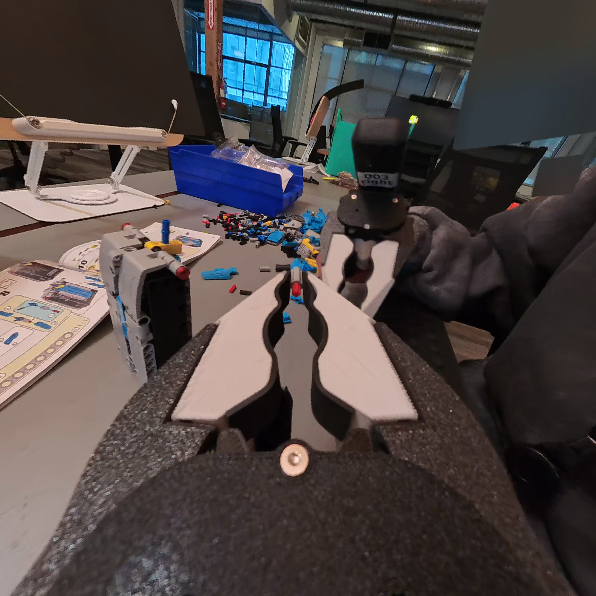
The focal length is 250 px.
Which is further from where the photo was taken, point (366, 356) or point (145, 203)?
point (145, 203)

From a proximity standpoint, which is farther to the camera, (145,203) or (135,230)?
(145,203)

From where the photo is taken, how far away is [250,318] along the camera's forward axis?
0.320ft

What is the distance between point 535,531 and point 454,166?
5.154 feet

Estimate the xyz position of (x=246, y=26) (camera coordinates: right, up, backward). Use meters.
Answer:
(-1.036, 5.414, -4.982)

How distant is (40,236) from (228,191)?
0.359 m

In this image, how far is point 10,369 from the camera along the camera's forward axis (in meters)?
0.189

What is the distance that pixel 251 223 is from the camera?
536 mm

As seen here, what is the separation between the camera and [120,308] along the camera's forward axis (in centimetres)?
17.0

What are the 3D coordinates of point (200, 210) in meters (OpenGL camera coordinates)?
(-0.220, 0.198, -0.564)

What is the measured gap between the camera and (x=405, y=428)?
0.201ft

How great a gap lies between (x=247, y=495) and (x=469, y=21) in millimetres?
6316

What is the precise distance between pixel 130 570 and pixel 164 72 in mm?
679

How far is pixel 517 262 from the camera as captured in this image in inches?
13.31

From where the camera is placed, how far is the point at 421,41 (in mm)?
4764

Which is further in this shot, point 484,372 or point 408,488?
point 484,372

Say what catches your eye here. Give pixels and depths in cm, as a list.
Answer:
- blue bin (232,180): 58.2 cm
- open booklet (42,322): 22.3 cm
- grey brick-built model (145,290): 15.2 cm

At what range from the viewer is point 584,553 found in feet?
0.532
